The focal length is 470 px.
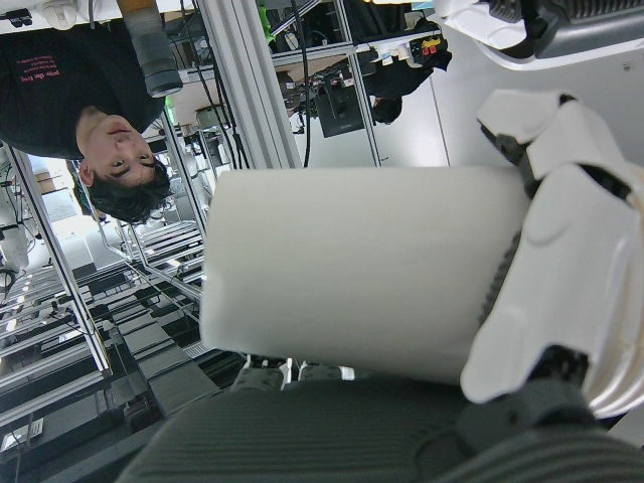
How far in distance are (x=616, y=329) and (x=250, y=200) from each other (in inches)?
3.34

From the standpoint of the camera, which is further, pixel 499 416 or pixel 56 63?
pixel 56 63

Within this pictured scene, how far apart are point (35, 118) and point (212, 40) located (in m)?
0.80

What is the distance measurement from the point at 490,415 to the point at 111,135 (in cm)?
119.2

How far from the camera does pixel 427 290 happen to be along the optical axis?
0.11 m

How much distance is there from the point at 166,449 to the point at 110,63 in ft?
4.36

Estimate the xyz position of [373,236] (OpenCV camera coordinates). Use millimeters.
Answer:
(12, -2, 109)

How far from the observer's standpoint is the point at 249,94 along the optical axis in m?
0.58

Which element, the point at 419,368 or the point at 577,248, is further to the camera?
the point at 419,368

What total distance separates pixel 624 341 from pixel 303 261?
6.8 cm

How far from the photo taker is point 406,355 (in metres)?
0.11

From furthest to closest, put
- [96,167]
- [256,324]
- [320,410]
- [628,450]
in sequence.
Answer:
[96,167] → [256,324] → [320,410] → [628,450]

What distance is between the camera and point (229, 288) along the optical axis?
4.63 inches

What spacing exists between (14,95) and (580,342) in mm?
1336

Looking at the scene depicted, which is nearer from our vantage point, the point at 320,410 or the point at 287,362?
the point at 320,410

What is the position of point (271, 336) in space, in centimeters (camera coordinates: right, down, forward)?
(-1.4, 2.4, 12.3)

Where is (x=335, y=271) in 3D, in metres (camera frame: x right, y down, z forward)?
(0.003, 0.006, 0.110)

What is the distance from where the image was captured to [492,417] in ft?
0.26

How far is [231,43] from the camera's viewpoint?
1.880 ft

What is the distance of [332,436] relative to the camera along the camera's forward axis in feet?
0.30

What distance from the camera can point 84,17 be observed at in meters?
1.05

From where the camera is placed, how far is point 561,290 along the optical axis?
0.08 m

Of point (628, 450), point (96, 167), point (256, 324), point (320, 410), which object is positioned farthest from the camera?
point (96, 167)
